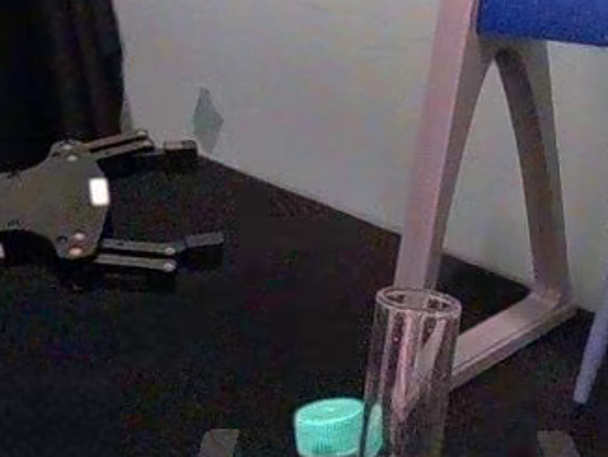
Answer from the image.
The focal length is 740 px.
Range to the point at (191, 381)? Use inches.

17.8 inches

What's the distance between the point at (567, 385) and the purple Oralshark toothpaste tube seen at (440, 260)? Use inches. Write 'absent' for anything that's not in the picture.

absent

